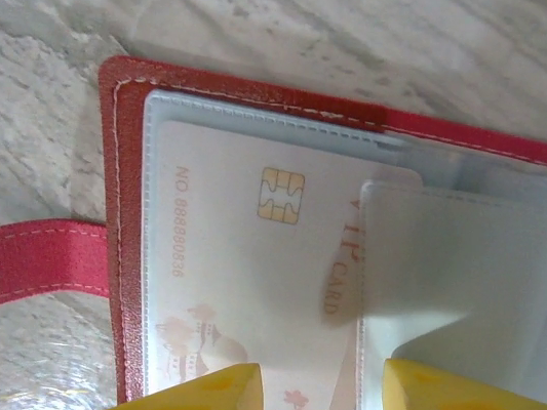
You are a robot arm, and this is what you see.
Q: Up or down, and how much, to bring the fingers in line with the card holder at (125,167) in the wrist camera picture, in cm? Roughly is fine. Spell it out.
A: five centimetres up
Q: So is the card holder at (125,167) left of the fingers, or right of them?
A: left
